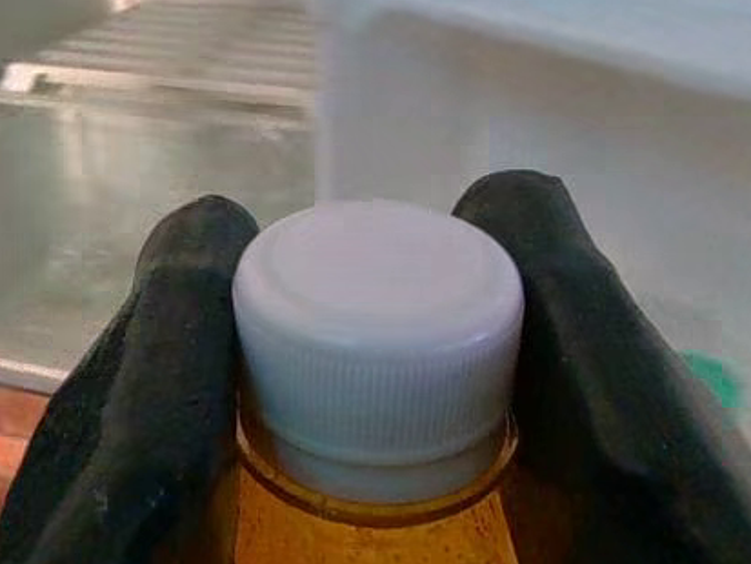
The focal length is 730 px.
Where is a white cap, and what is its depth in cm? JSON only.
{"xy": [375, 324], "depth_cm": 6.4}
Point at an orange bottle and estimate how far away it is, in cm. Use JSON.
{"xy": [371, 563], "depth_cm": 7.2}
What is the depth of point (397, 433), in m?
0.065
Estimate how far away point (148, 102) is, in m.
0.575
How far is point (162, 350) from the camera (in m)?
0.064
